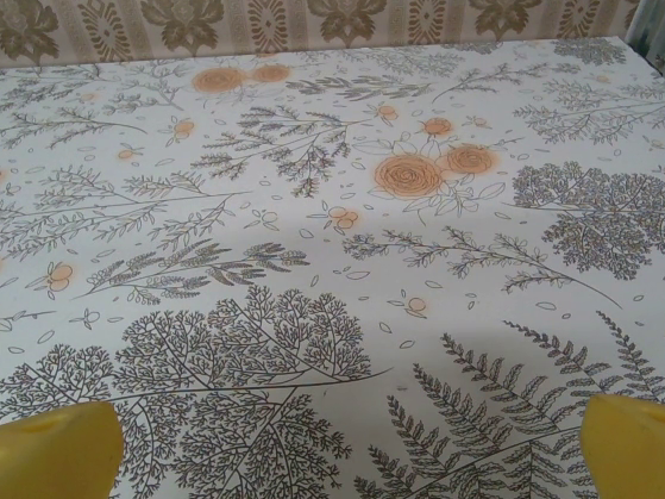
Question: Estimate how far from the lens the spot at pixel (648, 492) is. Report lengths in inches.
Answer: The spot at pixel (648, 492) sits about 2.9 inches away.

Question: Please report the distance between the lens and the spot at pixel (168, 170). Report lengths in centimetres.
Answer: Maybe 28.6 centimetres.

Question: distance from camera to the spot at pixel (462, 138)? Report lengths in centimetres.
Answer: Somewhere near 29.7 centimetres.

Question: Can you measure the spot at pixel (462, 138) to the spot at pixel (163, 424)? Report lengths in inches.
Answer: Somewhere around 9.2 inches.

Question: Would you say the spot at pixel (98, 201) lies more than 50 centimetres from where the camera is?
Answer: no

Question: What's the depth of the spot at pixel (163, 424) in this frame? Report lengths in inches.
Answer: Roughly 7.1 inches from the viewpoint.

